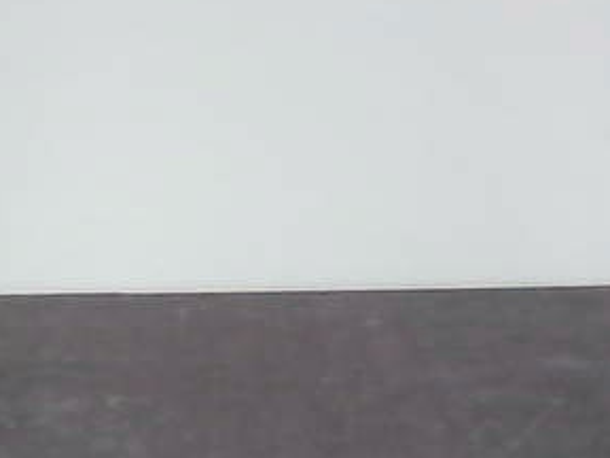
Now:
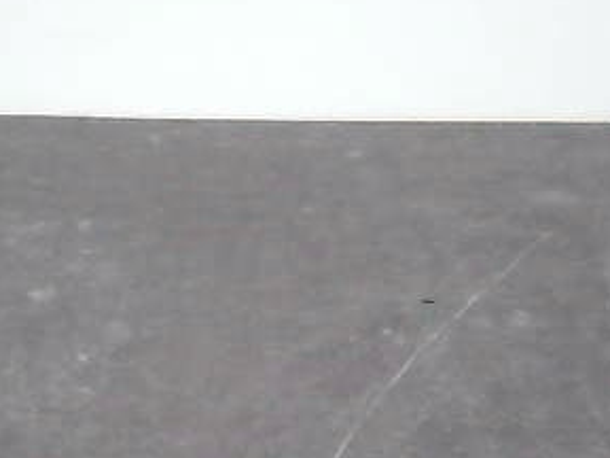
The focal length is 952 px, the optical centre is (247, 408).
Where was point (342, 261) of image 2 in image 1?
[360, 433]
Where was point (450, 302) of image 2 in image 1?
out of view
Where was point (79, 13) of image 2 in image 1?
[110, 202]
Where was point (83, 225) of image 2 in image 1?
[112, 402]
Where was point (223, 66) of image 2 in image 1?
[244, 245]
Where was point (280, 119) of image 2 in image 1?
[299, 290]
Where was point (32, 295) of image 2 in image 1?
out of view
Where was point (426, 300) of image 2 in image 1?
out of view
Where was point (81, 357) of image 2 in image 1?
out of view
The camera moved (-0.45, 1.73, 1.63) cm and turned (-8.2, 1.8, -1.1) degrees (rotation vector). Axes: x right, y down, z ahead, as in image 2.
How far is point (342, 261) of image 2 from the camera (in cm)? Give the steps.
Same point in image 1: (360, 433)
Lens distortion: small
Without the rotation = (360, 433) rotated by (8.2, -1.8, 1.1) degrees = (331, 298)
Parallax in y = 298 - 261 = 37 px
Pixels from centre = 298 - 408 = -110 px
Depth = (focal length × move down - pixels from centre × move ahead) / parallax = (952 × 1.73 - (-110) × 1.63) / 37 = (1646.96 - (-179.3)) / 37 = 1826.26 / 37 = 49.4 cm
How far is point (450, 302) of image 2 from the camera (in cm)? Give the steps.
Same point in image 1: out of view, so can't triangulate
Estimated depth ≈ 47.1 cm
